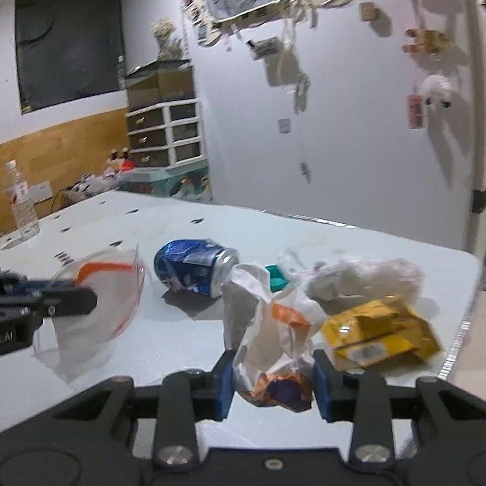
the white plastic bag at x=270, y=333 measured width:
39 millimetres.
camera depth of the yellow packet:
271 millimetres.
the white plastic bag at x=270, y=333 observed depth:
133 millimetres.
